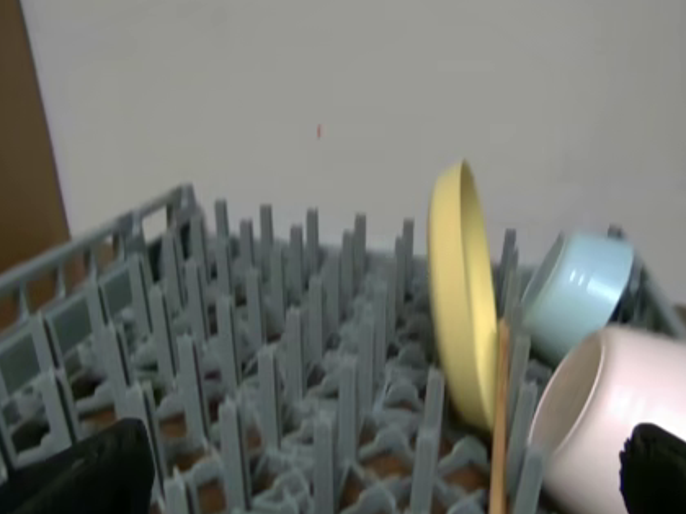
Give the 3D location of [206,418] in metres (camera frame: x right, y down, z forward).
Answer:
(-0.094, 0.112, 0.376)

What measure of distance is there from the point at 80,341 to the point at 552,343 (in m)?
0.40

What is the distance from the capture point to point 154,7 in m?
0.61

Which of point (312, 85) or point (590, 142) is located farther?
point (312, 85)

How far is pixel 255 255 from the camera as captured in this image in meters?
0.63

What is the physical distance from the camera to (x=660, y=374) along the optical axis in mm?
249

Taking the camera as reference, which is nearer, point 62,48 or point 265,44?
point 265,44

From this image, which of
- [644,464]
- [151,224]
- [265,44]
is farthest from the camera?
[151,224]

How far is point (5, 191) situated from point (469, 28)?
55.4 cm

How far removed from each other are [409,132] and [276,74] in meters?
0.16

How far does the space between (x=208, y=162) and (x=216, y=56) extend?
0.12 meters

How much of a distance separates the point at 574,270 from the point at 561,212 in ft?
0.68

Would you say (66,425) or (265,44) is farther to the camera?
(265,44)

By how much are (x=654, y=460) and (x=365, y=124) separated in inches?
21.56

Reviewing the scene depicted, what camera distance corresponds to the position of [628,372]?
0.829 ft

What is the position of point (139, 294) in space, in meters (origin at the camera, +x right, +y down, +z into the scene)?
(-0.177, 0.033, 0.482)

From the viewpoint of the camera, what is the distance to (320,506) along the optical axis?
29.8 centimetres

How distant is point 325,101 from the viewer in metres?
0.60

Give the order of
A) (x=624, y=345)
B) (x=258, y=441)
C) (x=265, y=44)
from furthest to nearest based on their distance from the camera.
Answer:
(x=265, y=44) > (x=258, y=441) > (x=624, y=345)

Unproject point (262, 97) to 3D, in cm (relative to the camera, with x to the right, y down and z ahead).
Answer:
(-9.0, -18.2, 61.5)

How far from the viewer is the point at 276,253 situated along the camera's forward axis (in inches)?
21.15

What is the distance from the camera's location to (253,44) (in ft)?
1.96

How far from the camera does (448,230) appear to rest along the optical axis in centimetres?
29.1
